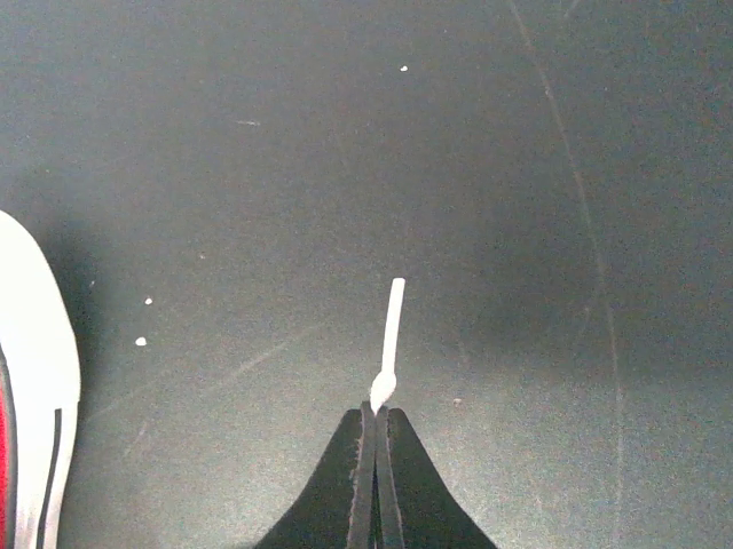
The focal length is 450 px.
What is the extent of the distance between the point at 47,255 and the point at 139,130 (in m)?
0.07

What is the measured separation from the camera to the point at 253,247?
17.2 centimetres

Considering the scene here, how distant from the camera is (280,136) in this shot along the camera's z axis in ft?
0.56

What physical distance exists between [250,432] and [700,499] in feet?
0.48

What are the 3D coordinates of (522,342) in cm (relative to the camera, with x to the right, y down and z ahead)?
(5.1, 2.1, 14.2)

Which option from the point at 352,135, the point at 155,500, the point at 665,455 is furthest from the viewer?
the point at 155,500

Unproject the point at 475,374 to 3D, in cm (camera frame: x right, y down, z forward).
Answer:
(3.7, 3.2, 14.7)

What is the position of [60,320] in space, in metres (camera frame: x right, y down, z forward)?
(-0.123, 0.018, 0.181)

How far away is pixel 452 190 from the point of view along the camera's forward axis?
150 mm

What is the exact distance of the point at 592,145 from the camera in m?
0.14

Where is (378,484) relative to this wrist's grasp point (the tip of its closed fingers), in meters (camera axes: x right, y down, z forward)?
(0.000, 0.001, -0.022)

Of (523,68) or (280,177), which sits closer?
(523,68)

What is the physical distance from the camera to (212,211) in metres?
0.18

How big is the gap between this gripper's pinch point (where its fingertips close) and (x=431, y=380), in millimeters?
59

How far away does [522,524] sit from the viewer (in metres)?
0.14

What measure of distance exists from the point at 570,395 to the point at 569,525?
4.0 cm

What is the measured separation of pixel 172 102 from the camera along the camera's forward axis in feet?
0.61

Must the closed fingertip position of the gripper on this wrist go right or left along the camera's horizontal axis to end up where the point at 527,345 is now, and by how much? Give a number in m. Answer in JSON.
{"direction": "right", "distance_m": 0.050}

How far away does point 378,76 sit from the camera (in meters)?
0.16

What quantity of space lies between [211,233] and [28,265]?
0.07 m

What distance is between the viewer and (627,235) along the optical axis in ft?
0.44

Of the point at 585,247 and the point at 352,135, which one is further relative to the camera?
the point at 352,135

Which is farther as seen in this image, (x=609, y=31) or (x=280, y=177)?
(x=280, y=177)

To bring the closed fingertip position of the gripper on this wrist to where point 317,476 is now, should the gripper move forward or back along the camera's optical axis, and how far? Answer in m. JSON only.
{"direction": "back", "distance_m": 0.029}

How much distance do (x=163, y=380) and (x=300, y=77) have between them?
5.23 inches

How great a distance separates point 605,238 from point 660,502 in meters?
0.08

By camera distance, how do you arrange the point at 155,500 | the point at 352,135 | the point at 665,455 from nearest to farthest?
the point at 665,455, the point at 352,135, the point at 155,500
